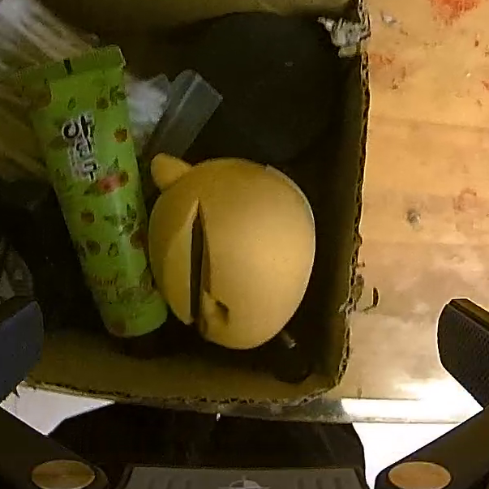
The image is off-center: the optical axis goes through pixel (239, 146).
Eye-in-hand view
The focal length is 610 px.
Query: Hey, could you tell me where the green tube sits relative to the gripper camera? Give me x, y, z in centimeters, with the axes defined as x forward, y right, z up.
Result: (19.8, -4.9, -0.8)
